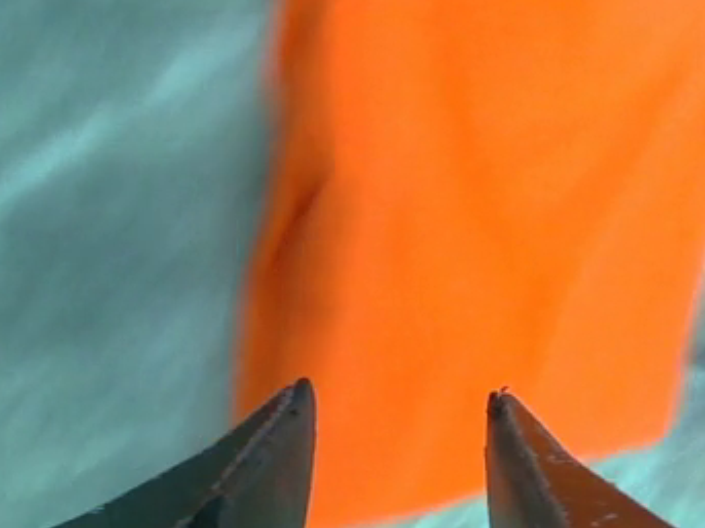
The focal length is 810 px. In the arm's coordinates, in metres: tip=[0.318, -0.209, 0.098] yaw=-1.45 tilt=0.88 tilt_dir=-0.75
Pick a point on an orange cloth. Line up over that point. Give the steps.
Orange cloth: pixel (527, 3)
Going straight down, the gripper lands at: (195, 297)
Error right in the image ≈ 0.100 m
Error up in the image ≈ 0.071 m
Image right, in the arm's axes = (cos(yaw), sin(yaw)) = (cos(-1.45), sin(-1.45)) = (0.121, -0.993)
Image up, in the arm's axes = (-sin(yaw), cos(yaw)) = (0.993, 0.121)
Move = error right * image right + error up * image up = 0.100 * (0.121, -0.993) + 0.071 * (0.993, 0.121) = (0.083, -0.091) m
Target = tip + move = (0.318, -0.209) + (0.083, -0.091) = (0.401, -0.300) m
Distance to move = sqrt(0.083^2 + (-0.091)^2) = 0.123 m
Lined up already (within 0.02 m)? 0.123 >= 0.02, so no
